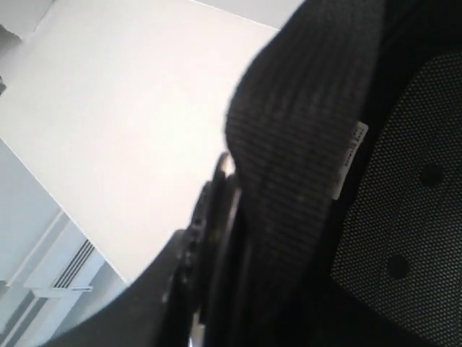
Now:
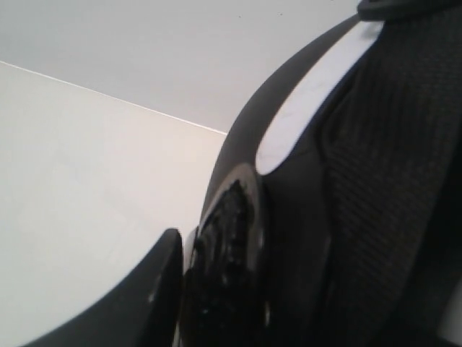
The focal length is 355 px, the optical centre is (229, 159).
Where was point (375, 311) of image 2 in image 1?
on the gripper
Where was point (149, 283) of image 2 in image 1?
on the gripper
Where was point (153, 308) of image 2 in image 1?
on the gripper
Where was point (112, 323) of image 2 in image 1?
on the gripper
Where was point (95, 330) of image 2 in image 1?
on the gripper
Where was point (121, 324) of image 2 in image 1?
on the gripper
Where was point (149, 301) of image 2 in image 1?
on the gripper
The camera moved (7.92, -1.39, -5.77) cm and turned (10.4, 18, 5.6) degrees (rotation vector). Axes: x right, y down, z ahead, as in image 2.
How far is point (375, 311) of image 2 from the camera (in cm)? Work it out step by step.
In image 1: it moves with the camera, so can't triangulate
Depth ≈ 6.3 cm
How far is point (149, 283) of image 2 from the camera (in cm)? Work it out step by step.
In image 1: it moves with the camera, so can't triangulate
Depth ≈ 8.4 cm
